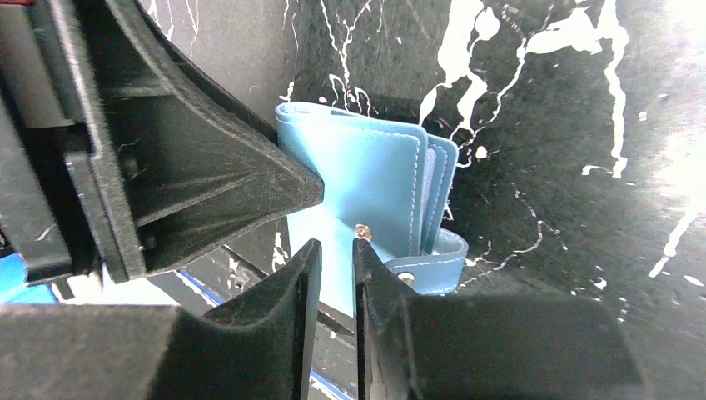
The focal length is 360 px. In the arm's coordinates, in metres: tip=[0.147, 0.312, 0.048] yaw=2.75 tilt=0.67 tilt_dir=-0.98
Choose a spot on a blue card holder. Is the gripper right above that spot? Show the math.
Blue card holder: at (383, 166)
Where the gripper would land: (355, 228)
Error right in the image ≈ 0.013 m
Error up in the image ≈ 0.034 m
Image right, in the arm's axes = (cos(yaw), sin(yaw)) = (cos(2.75), sin(2.75)) = (-0.924, 0.382)
Image up, in the arm's axes = (-sin(yaw), cos(yaw)) = (-0.382, -0.924)
Move = error right × image right + error up × image up = 0.013 × (-0.924, 0.382) + 0.034 × (-0.382, -0.924) = (-0.025, -0.026) m
New position = tip + move = (0.147, 0.312) + (-0.025, -0.026) = (0.122, 0.286) m
Distance to move = √((-0.025)² + (-0.026)²) = 0.036 m
Lined up (within 0.02 m)? 0.036 ≥ 0.02, so no
